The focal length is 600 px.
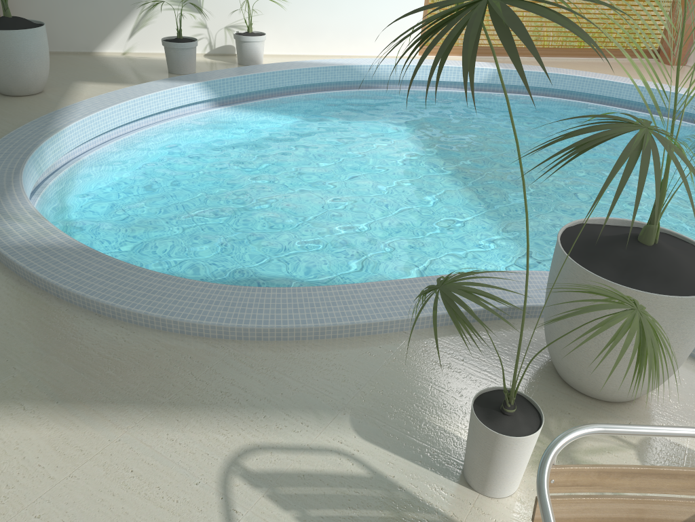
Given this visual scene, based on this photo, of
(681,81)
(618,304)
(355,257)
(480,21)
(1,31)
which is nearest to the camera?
(480,21)

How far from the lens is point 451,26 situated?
1359 millimetres

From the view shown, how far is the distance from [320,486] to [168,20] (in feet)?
23.5

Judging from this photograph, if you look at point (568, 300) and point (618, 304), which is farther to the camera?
point (568, 300)

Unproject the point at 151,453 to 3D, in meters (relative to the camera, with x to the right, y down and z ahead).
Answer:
(-0.73, 0.72, 2.25)

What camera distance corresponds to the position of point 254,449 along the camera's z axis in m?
2.29

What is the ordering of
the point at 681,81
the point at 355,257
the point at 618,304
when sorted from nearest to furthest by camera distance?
the point at 618,304 < the point at 355,257 < the point at 681,81

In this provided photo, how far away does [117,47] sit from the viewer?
25.5ft

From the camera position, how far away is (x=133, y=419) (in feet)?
7.84

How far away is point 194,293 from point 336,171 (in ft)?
8.83

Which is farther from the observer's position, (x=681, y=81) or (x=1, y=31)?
(x=681, y=81)

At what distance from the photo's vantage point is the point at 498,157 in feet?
19.8

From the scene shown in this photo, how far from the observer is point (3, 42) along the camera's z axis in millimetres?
5602

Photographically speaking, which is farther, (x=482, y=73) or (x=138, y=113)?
(x=482, y=73)

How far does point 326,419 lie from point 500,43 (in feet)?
48.8

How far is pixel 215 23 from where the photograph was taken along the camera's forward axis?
25.9 ft

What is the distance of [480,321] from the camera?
6.02ft

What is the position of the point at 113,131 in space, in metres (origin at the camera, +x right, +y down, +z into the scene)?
(-2.28, -1.26, 5.86)

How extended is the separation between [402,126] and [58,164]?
139 inches

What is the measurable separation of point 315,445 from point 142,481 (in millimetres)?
640

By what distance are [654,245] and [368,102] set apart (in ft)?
18.1

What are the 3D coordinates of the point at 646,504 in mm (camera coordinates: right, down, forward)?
(739, 602, 1488)

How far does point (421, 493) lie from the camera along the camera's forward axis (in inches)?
85.2
